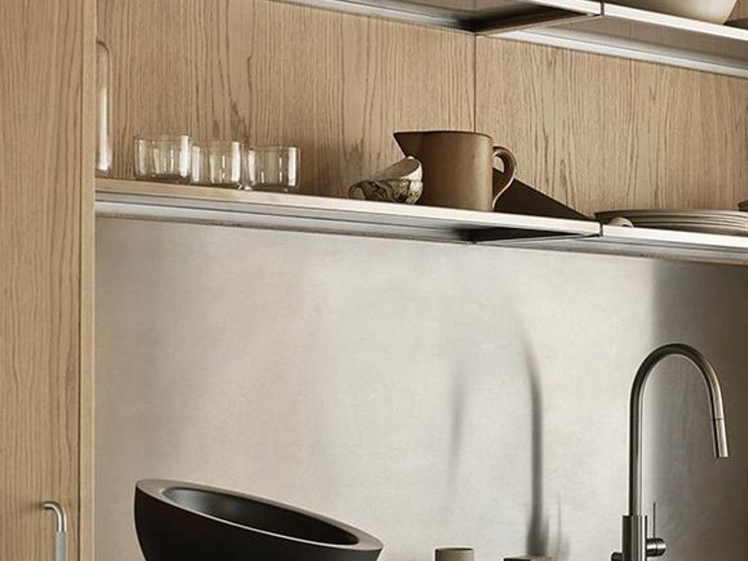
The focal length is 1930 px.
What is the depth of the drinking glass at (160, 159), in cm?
277.7
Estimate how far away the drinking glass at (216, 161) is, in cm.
284.4
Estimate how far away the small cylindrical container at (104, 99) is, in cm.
267.8
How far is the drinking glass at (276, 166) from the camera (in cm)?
294.7
